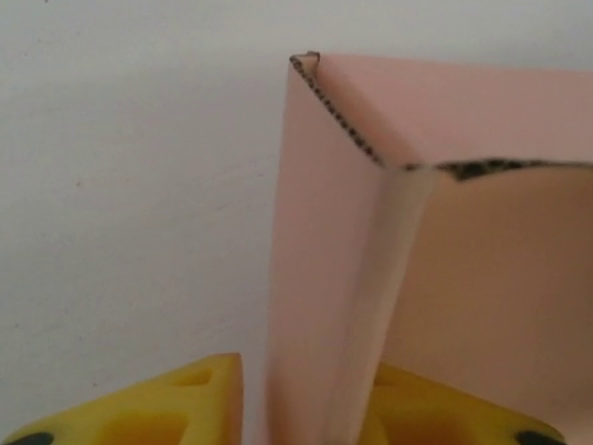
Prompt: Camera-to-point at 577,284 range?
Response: 14.5 cm

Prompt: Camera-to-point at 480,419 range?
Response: 7.0 cm

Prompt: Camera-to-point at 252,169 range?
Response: 15.2 cm

